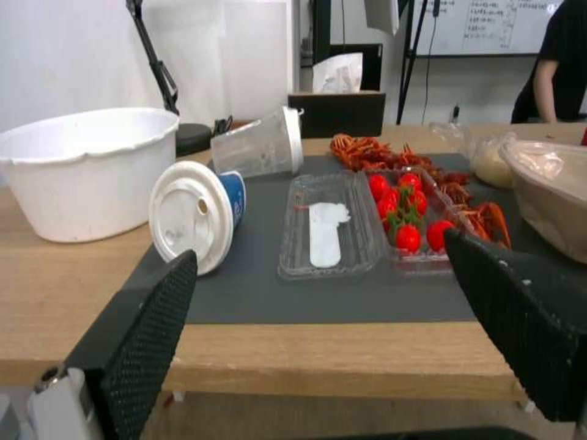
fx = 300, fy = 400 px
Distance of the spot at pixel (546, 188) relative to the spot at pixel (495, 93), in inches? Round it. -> 117 inches
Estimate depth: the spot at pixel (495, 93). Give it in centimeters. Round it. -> 268 centimeters
